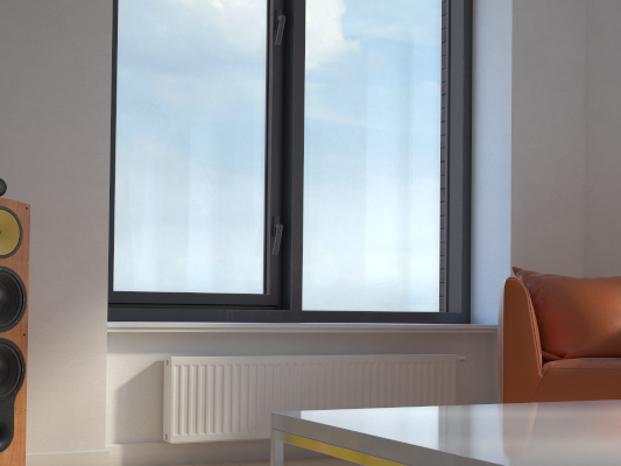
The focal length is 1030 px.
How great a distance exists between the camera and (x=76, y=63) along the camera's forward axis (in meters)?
4.13

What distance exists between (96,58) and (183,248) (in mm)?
999

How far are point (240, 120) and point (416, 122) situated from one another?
3.17 feet

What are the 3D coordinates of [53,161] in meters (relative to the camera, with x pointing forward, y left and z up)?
(4.07, 1.00, 0.28)

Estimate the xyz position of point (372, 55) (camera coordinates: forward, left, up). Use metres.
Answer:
(5.24, -0.31, 0.89)

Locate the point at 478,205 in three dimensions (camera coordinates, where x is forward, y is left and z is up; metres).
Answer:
(5.23, -0.85, 0.14)

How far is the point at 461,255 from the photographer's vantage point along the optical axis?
17.2ft

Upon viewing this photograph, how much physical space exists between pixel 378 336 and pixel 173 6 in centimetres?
179

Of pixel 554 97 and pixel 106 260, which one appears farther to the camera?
pixel 554 97

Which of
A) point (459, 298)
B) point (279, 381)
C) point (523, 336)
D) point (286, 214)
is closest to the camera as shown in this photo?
point (523, 336)

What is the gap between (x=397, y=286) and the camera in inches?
205

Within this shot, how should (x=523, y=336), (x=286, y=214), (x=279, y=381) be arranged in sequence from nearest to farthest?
(x=523, y=336)
(x=279, y=381)
(x=286, y=214)

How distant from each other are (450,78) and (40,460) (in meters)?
2.85

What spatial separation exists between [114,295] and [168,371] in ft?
1.61

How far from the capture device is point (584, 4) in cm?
525

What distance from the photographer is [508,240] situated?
4978mm

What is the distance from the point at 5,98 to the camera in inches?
158

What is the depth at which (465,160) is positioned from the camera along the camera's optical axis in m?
5.29

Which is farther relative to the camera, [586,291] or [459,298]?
[459,298]

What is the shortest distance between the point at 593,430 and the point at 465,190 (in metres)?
3.56

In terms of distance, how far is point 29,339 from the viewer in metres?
3.98

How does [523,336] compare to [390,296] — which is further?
[390,296]

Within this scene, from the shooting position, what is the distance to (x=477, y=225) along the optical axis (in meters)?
5.23
